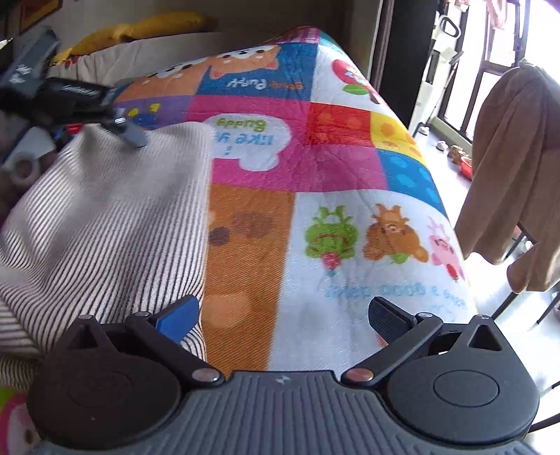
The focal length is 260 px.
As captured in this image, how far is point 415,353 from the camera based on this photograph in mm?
67

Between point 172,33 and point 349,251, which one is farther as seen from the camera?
point 172,33

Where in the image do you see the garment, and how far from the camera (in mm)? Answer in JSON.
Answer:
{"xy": [105, 217], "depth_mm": 160}

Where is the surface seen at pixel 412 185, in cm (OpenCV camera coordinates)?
(14.9, -5.9, 26.8)

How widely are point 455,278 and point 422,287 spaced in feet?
0.161

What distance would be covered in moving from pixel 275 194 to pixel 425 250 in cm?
15.2

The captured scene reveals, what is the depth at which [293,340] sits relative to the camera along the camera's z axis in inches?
5.97

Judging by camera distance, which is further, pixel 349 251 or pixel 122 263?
pixel 349 251

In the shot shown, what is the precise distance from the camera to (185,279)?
0.143 meters

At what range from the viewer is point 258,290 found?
0.568 feet

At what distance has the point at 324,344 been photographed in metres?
0.151

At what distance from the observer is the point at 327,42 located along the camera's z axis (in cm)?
43.6

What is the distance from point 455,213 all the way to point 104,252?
1677 mm

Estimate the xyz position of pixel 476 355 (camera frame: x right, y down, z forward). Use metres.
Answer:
(0.057, 0.034, 0.055)

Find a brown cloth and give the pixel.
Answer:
[515,175]

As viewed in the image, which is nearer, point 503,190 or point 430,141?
point 503,190

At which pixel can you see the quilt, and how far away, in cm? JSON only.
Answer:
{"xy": [350, 175], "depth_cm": 27.5}

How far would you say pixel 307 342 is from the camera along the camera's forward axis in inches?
5.97

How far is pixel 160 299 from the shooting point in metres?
0.129

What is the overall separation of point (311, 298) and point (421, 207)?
0.516 feet
